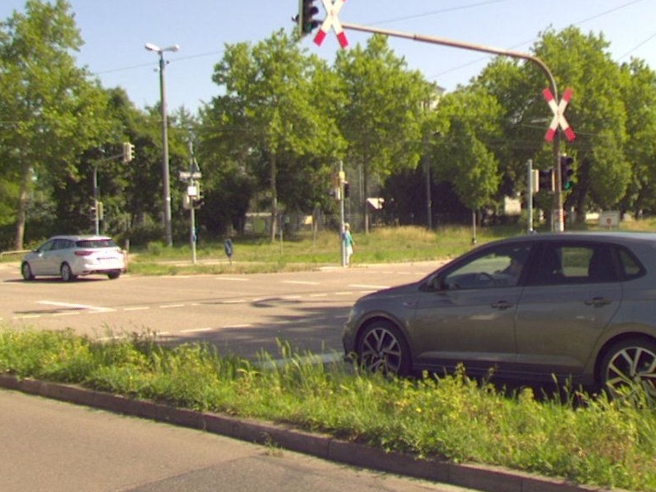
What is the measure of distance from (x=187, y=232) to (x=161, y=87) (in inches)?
476

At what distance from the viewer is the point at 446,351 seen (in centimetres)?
771

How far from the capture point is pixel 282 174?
63.4 metres

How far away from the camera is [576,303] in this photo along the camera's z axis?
6803mm

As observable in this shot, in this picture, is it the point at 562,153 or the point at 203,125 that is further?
the point at 203,125

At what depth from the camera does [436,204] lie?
250 feet

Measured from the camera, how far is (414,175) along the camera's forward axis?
75.6 metres

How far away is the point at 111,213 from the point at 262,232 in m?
12.0

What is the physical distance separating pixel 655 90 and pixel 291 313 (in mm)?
63721

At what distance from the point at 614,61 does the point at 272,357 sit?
7333cm

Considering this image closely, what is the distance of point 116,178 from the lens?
186ft

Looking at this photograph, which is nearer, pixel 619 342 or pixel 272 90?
pixel 619 342

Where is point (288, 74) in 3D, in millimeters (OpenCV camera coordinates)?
(-2337, -10003, 50973)

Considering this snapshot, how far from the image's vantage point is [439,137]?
68802 millimetres

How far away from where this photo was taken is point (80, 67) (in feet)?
163

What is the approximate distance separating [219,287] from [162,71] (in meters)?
30.8

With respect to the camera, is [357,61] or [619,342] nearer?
[619,342]

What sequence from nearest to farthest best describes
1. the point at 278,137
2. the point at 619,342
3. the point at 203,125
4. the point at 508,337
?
the point at 619,342 → the point at 508,337 → the point at 278,137 → the point at 203,125

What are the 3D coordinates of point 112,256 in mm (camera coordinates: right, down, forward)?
(-6549, 301, 26145)

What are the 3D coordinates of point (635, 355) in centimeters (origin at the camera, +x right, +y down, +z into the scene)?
(243, 84, 667)

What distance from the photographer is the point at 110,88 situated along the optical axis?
58.3 m

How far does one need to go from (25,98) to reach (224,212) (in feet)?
49.1

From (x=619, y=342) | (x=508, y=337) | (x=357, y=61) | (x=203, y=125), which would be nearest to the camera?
(x=619, y=342)
